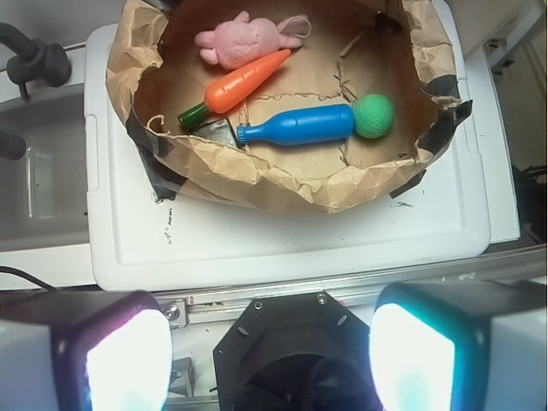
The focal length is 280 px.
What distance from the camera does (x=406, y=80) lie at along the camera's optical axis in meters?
0.276

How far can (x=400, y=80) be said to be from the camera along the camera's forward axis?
28.3 cm

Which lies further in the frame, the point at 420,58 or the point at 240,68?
the point at 240,68

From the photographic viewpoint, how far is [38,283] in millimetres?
306

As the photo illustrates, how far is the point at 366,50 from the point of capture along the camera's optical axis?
0.960 feet

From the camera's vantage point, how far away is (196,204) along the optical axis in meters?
0.296

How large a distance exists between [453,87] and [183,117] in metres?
0.228

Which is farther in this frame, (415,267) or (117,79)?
(415,267)

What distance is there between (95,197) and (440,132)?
0.322m

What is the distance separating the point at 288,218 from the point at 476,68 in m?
0.273

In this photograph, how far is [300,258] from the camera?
29.0 cm

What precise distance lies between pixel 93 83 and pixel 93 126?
5.2 cm

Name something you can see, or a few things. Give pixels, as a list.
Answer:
- black hexagonal plate (291, 351)

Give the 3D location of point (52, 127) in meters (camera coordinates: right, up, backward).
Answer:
(-0.255, 0.100, -0.328)

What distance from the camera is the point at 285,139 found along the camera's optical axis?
0.898 ft

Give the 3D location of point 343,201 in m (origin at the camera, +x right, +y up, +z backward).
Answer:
(0.050, 0.004, -0.171)

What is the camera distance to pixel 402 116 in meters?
0.280

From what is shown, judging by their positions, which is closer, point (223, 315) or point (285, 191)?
point (285, 191)
